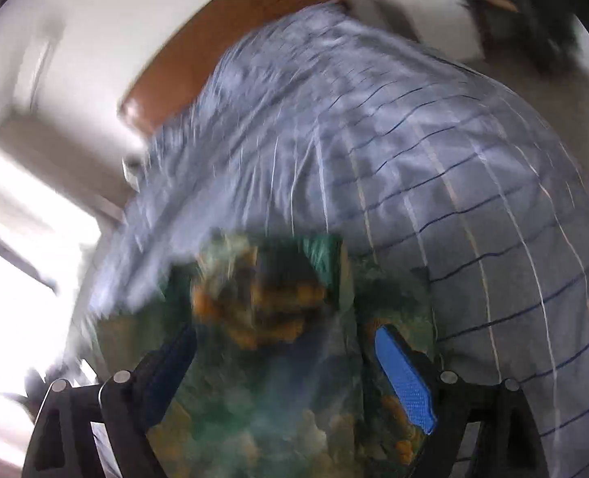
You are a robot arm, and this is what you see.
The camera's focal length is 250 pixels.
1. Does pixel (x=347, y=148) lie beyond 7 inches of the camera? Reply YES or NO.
YES
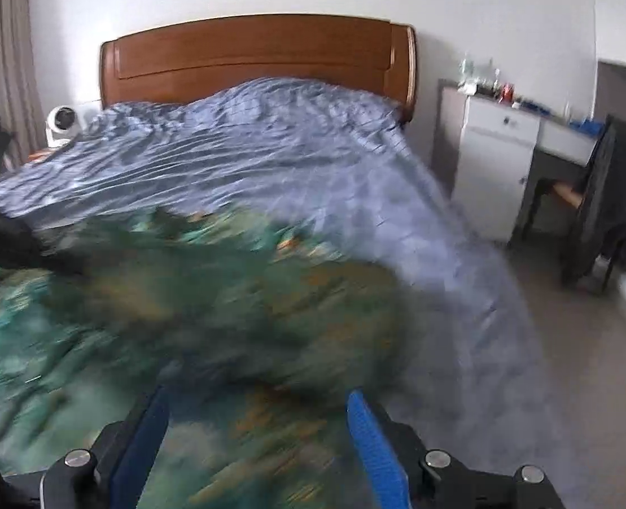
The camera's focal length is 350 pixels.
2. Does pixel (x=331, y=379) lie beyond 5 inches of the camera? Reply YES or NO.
YES
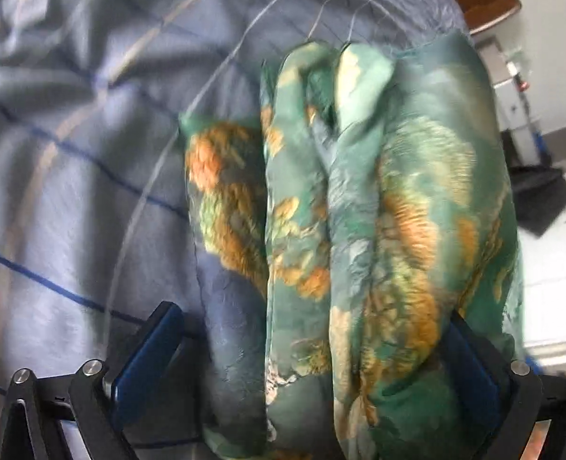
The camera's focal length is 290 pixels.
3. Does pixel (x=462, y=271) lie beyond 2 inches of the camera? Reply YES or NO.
YES
